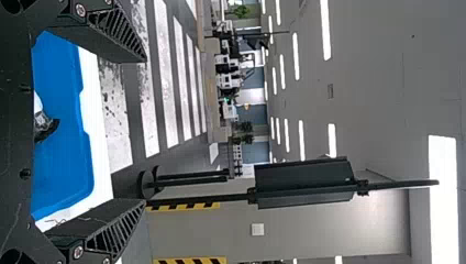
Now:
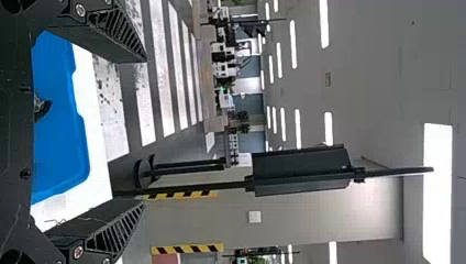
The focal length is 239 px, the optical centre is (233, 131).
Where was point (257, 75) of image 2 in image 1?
[261, 86]
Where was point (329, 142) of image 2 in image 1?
[332, 154]
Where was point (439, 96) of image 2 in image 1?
[442, 108]
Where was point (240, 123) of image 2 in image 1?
[244, 134]
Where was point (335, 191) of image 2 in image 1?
[339, 204]
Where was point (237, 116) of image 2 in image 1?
[241, 126]
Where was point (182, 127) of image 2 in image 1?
[186, 137]
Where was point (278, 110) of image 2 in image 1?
[282, 121]
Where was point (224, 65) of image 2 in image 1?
[228, 76]
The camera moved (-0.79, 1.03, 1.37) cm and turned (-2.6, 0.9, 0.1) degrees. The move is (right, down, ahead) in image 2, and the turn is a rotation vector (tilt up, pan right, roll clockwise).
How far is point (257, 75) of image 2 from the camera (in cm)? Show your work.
In image 1: (261, 86)
Lens distortion: small
Without the rotation = (261, 86) rotated by (2.6, -0.9, -0.1) degrees = (257, 75)
Parallax in x = 257 - 257 = 0 px, too small to triangulate
Depth ≈ 1069.3 cm
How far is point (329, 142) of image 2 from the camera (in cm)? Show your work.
In image 1: (332, 154)
Lens distortion: small
Without the rotation = (332, 154) rotated by (2.6, -0.9, -0.1) degrees = (327, 143)
Parallax in x = 327 - 329 = -2 px, too small to triangulate
Depth ≈ 440.4 cm
